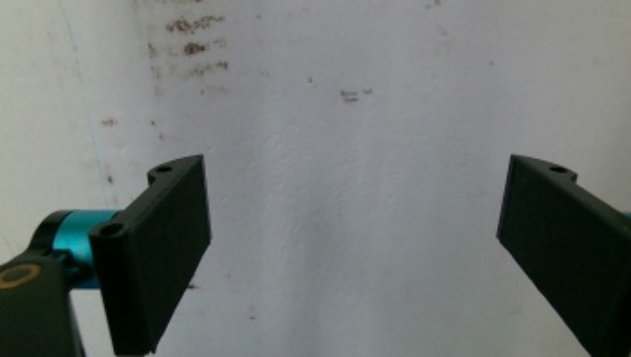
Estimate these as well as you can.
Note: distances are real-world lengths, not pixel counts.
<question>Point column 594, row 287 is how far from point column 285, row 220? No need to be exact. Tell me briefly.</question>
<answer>roughly 161 mm</answer>
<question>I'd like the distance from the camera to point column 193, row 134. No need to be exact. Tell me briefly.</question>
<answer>204 mm.</answer>
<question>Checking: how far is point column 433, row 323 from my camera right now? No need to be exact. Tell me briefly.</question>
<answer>240 mm, roughly.</answer>
